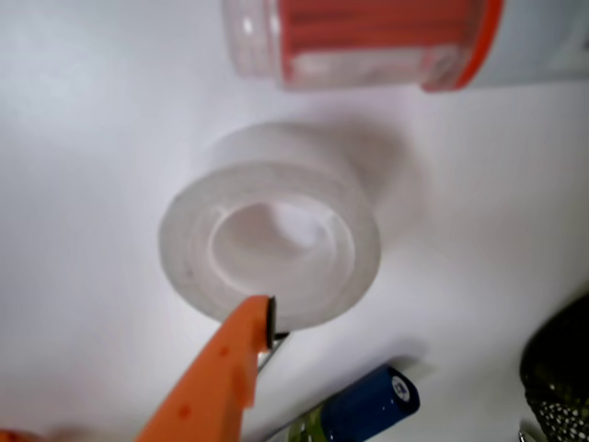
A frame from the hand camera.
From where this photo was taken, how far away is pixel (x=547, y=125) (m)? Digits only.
0.069
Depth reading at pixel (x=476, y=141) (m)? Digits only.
0.070
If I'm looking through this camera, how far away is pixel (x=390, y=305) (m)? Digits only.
0.101
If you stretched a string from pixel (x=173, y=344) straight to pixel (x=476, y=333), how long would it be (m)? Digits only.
0.105
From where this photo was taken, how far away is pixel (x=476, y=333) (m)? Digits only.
0.110
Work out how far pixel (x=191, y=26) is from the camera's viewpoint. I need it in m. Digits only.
0.056
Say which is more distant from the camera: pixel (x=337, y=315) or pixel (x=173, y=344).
pixel (x=173, y=344)
